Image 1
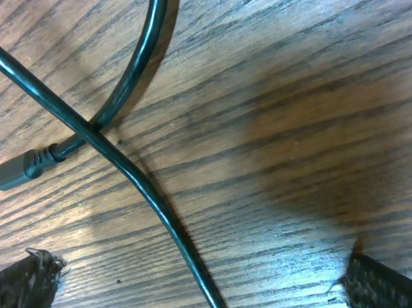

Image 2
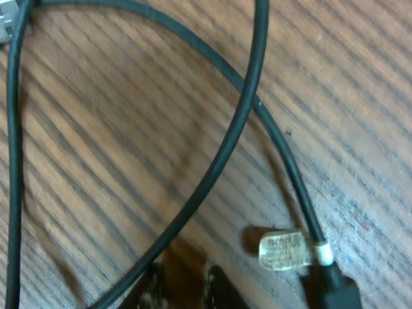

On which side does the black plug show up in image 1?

left

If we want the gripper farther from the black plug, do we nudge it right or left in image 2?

left

